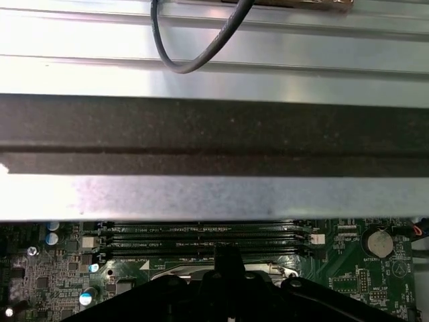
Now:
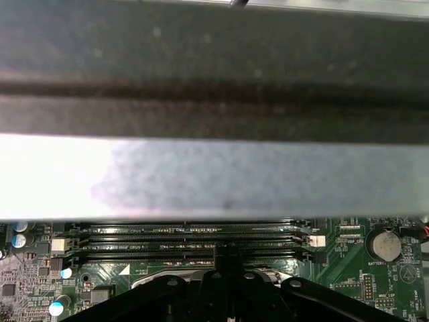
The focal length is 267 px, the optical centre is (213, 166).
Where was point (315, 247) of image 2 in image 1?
[315, 244]
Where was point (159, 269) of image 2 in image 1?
[176, 264]
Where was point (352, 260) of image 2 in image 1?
[349, 256]
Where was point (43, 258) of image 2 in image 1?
[72, 254]
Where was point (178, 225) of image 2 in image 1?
[193, 225]
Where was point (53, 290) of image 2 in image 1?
[82, 283]
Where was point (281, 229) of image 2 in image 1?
[285, 228]
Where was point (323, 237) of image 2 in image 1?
[323, 236]
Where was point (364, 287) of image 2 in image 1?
[360, 281]
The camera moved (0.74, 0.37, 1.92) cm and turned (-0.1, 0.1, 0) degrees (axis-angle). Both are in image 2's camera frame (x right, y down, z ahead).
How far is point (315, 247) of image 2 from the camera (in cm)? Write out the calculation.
In image 1: (315, 244)
Lens distortion: small
With the camera's turn undone = (315, 244) rotated by (0.1, -0.1, 0) degrees = (314, 243)
Parallax in y = 243 - 247 = -4 px, too small to triangulate
Depth by eye: about 16.1 cm
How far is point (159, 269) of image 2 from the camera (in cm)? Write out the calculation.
In image 1: (176, 264)
Lens distortion: small
With the camera's turn undone = (176, 264) rotated by (0.1, -0.1, 0) degrees = (176, 263)
Parallax in x = 176 - 159 = 17 px
Pixels from centre = 176 - 213 = -37 px
Depth = (focal length * move right - pixels from centre * move ahead) / parallax = (267 * 0.74 - (-37) * 1.92) / 17 = (197.58 - (-71.04)) / 17 = 268.62 / 17 = 15.8 cm
